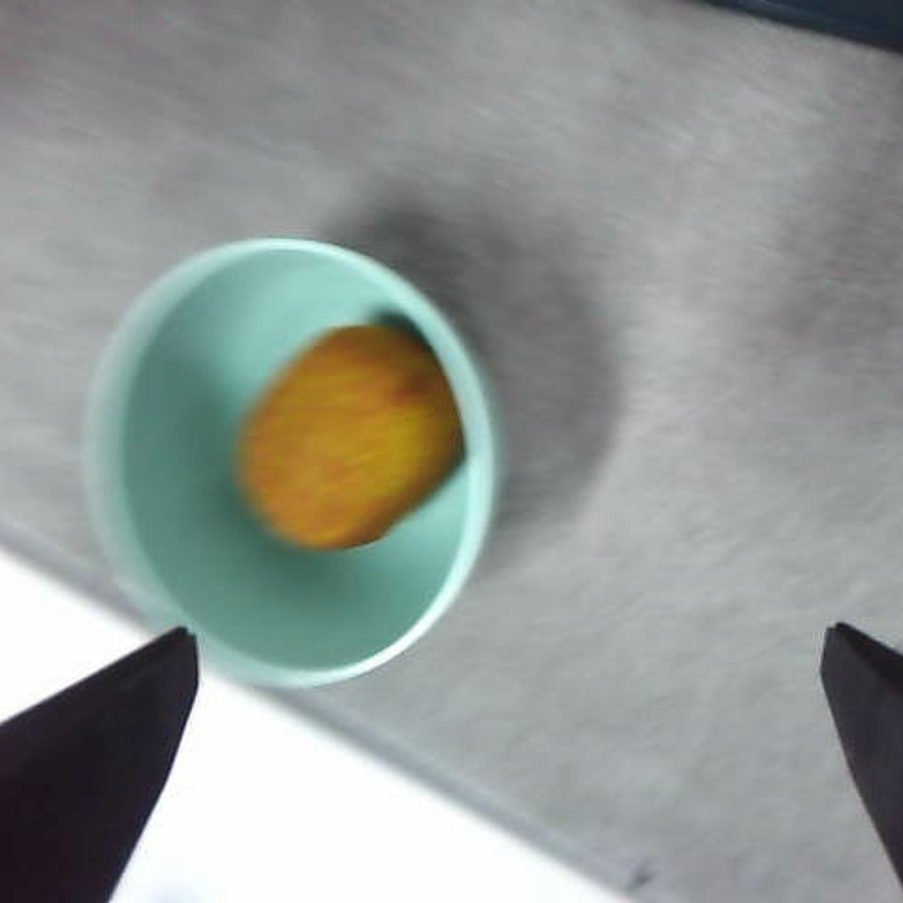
Measured sideways from the fingers, the position of the bowl at pixel (158, 433) is 11 centimeters to the left.
The gripper's remaining advance to be level with the bowl at pixel (158, 433) is 14 centimeters.
